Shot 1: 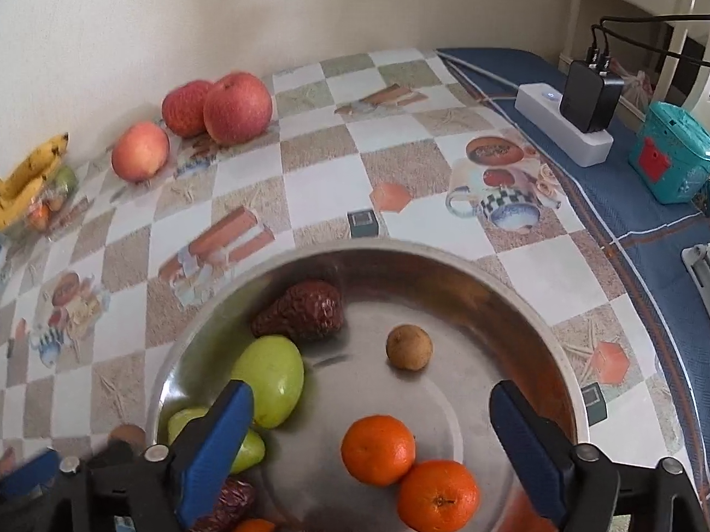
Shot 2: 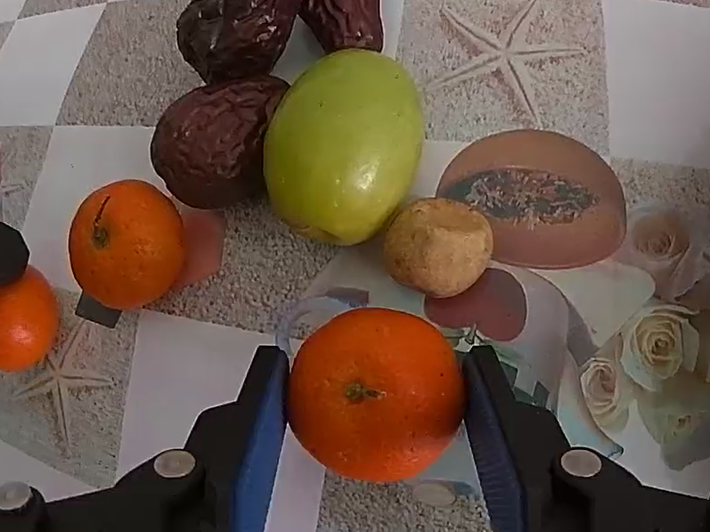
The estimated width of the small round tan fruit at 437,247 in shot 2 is 24 millimetres.
